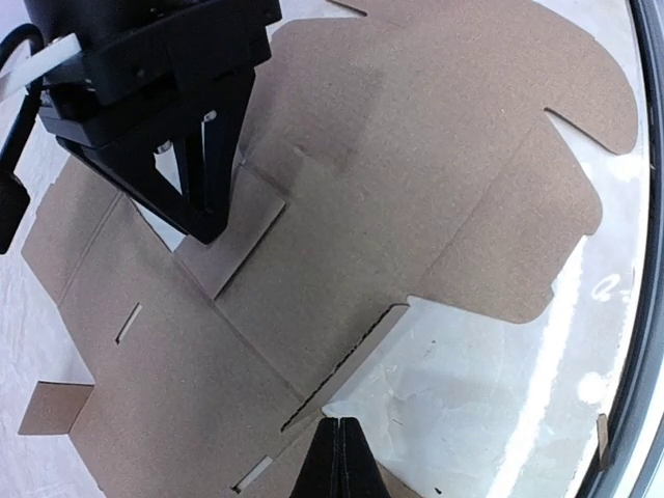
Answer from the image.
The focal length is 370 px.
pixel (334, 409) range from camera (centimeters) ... 14.3
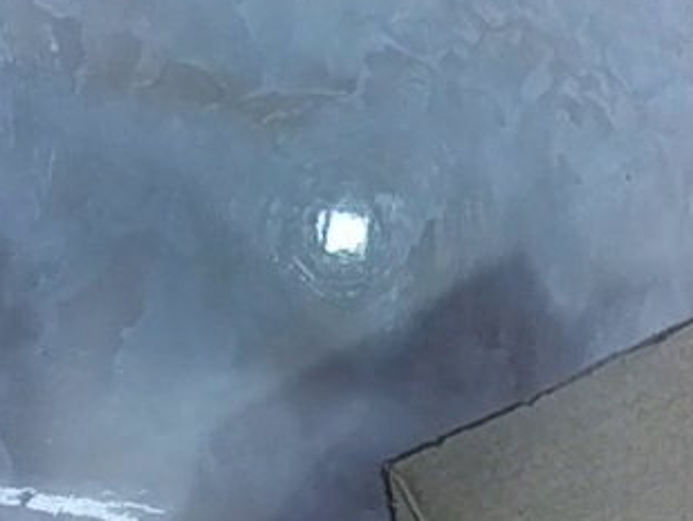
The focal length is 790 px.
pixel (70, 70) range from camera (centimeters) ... 14.5
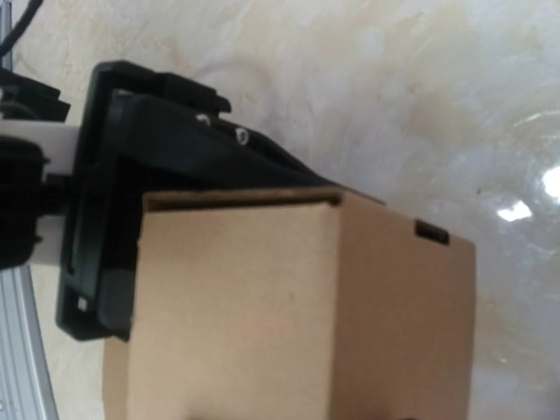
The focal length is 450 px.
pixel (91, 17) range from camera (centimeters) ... 39.0
